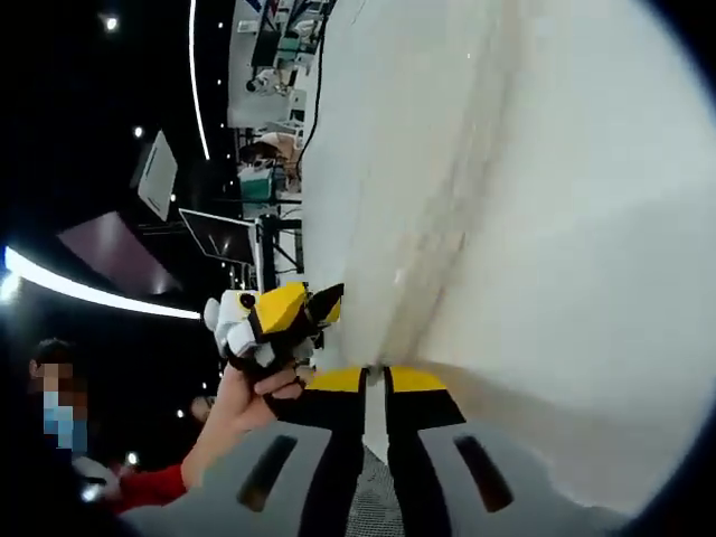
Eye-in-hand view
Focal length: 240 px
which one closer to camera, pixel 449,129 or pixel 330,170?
pixel 449,129
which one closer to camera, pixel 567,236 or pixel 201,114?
pixel 567,236
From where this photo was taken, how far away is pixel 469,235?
9.6 cm
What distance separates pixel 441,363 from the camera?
11.5 cm
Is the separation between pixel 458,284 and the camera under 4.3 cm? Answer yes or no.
no
